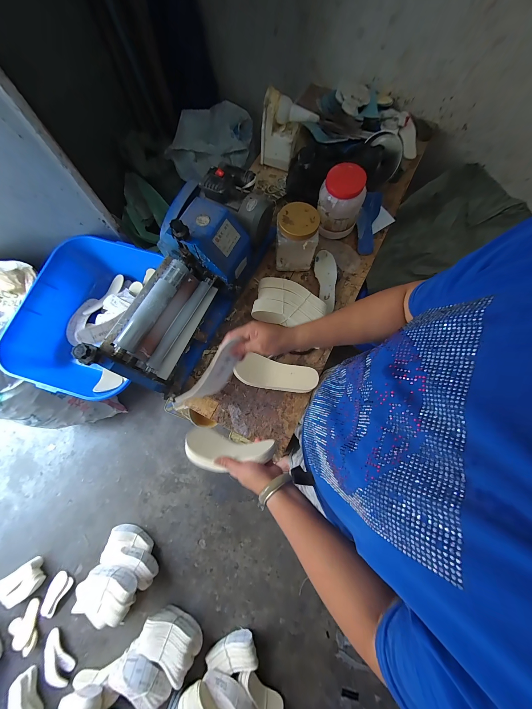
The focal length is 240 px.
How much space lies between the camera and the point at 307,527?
369 millimetres

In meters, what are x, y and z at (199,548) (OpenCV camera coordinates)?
(-0.339, 0.994, 1.227)

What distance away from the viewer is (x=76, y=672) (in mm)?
1094

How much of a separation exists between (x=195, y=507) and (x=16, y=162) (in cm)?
154.6

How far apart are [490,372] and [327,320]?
265mm

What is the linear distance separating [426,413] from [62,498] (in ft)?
5.882

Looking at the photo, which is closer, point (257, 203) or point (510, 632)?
point (510, 632)

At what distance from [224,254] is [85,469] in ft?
4.718

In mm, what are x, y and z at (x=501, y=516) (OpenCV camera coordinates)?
(142, 97, 144)

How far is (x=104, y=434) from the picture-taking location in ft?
4.463

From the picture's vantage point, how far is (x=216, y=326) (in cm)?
74.0

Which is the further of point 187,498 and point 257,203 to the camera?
point 187,498

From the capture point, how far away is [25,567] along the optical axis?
1.183 m

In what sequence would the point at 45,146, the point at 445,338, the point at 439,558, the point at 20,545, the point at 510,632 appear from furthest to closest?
the point at 20,545 → the point at 45,146 → the point at 445,338 → the point at 439,558 → the point at 510,632

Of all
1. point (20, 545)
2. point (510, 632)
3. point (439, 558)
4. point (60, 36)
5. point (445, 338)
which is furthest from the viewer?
point (20, 545)

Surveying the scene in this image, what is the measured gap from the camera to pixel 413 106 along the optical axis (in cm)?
95.4

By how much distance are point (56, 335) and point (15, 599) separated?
1.270m

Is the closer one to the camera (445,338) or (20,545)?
(445,338)

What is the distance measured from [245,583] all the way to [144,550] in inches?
20.46

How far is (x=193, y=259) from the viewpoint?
63.9cm

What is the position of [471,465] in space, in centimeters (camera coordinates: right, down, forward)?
(14.1, 7.6, 16.5)

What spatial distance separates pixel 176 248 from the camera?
63.7 centimetres

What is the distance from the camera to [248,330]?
1.365 feet
